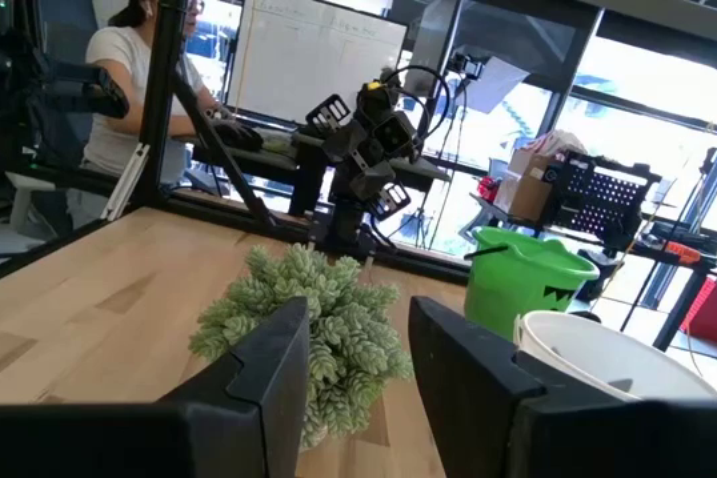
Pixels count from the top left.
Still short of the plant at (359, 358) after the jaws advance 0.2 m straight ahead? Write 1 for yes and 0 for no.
0
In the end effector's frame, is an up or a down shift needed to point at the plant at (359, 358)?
down
